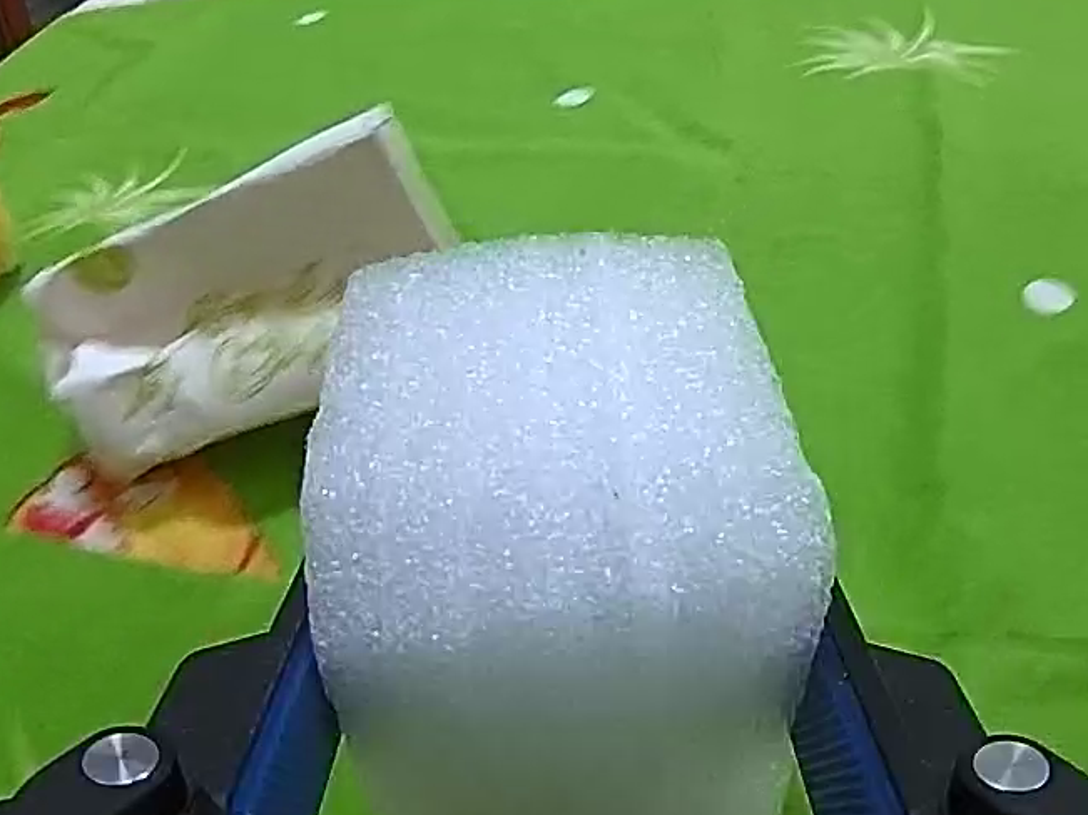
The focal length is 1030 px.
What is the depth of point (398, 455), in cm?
10.4
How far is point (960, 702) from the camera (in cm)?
8.5
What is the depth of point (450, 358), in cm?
11.5
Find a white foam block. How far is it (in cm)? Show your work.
Location: (570, 540)
Opposite edges: (308, 579), (831, 531)
Apparent size = sqrt((831 - 308)^2 + (579 - 531)^2) = 525 px
Real size: about 5.1 cm
Distance from the camera = focal length * real size / apparent size = 1030 * 5.1 / 525 = 10.0 cm
